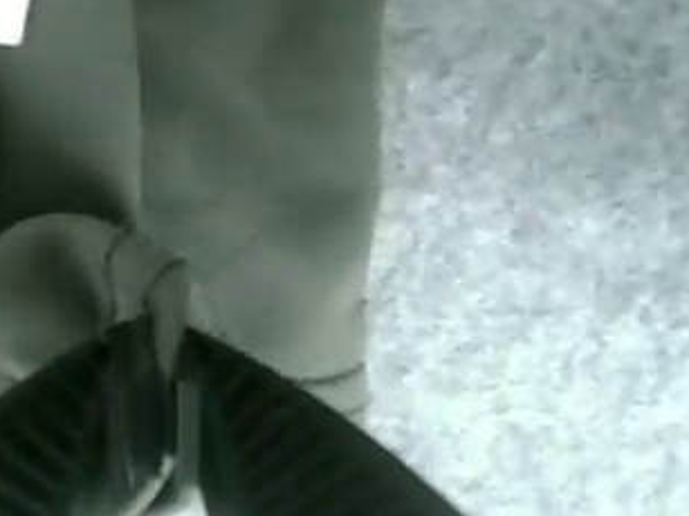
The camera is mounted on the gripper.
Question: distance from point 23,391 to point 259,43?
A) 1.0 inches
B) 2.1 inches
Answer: B

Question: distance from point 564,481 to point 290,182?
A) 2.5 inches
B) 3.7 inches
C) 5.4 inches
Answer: B

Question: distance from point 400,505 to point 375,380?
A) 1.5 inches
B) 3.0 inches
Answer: B

